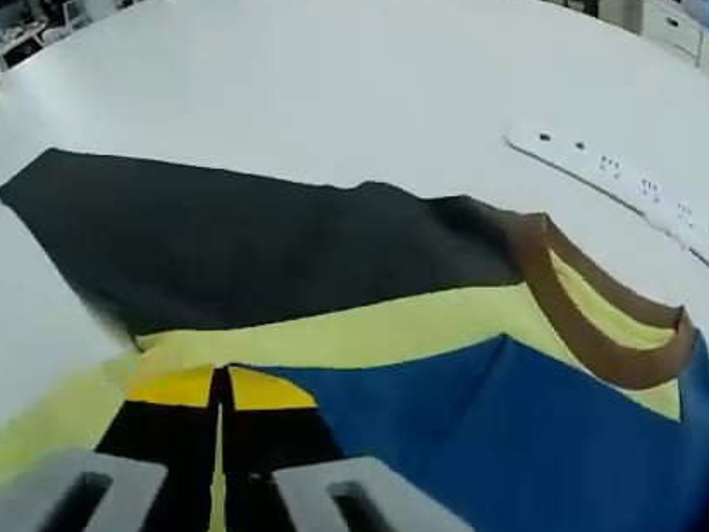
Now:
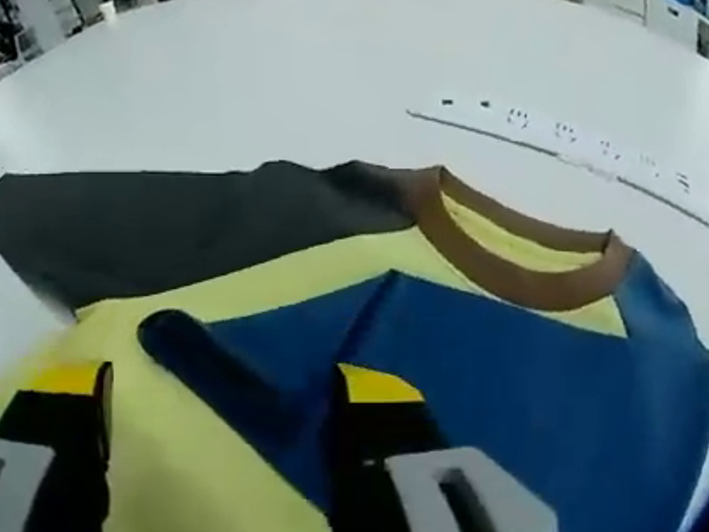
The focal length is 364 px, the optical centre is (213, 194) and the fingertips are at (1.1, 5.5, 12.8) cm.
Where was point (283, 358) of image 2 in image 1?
[386, 428]
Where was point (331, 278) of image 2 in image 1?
[439, 336]
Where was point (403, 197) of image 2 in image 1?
[511, 246]
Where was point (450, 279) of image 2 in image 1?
[554, 349]
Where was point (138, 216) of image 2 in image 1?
[209, 223]
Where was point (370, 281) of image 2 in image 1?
[482, 345]
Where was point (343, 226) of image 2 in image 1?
[451, 274]
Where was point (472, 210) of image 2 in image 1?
[574, 270]
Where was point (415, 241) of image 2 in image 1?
[524, 301]
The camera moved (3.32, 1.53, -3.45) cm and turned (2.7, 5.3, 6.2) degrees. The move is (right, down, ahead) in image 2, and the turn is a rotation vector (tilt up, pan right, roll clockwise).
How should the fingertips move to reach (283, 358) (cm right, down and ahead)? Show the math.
Same point in image 1: (386, 428)
Lens distortion: too large to triangulate
Depth ≈ 13.6 cm
Right of the camera ≈ 2.8 cm
Down from the camera ≈ 6.7 cm
Offset = (right, down, depth) - fingertips = (2.8, 6.7, 13.6) - (1.1, 5.5, 12.8) = (1.7, 1.2, 0.8) cm
Is that point where the fingertips would close? maybe
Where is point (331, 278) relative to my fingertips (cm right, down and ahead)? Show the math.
Same point in image 1: (439, 336)
Lens distortion: too large to triangulate
Depth ≈ 16.2 cm
Right of the camera ≈ 5.5 cm
Down from the camera ≈ 3.9 cm
Offset = (right, down, depth) - fingertips = (5.5, 3.9, 16.2) - (1.1, 5.5, 12.8) = (4.4, -1.6, 3.4) cm
Is that point where the fingertips would close? no
